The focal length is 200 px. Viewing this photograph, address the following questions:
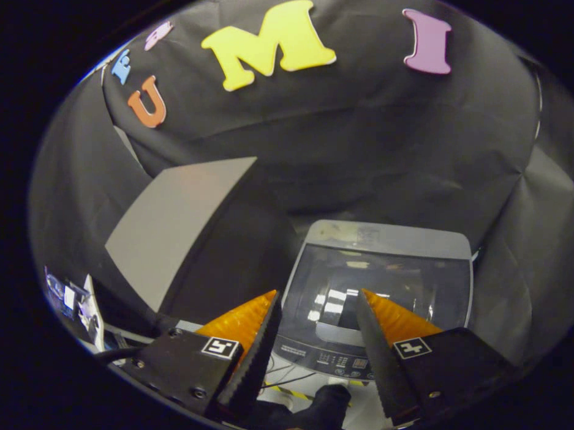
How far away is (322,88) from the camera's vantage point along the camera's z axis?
0.392 m

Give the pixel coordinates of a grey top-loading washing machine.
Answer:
(381, 239)

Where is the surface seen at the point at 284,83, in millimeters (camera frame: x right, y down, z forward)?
(-27, -385, 395)

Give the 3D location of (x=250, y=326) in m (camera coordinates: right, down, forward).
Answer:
(-0.025, 0.073, 0.095)

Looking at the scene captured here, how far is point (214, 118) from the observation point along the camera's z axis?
1.828 ft

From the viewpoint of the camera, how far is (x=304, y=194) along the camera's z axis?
856 millimetres

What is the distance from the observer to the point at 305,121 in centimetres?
51.1

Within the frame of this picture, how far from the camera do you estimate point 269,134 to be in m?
0.590

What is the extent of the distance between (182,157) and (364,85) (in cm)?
80.7

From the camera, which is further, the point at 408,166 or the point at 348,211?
the point at 348,211

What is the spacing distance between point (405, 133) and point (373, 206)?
0.437 metres

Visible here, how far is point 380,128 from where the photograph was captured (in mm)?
467

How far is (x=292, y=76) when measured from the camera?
0.371 m

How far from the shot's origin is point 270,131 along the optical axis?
575 mm

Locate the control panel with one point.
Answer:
(326, 361)

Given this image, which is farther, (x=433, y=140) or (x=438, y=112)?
(x=433, y=140)

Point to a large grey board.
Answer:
(170, 233)

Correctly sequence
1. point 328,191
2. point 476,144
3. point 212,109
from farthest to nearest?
point 328,191
point 212,109
point 476,144

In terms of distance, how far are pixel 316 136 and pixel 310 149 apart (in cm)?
6.4

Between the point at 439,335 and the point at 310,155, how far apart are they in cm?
66.1
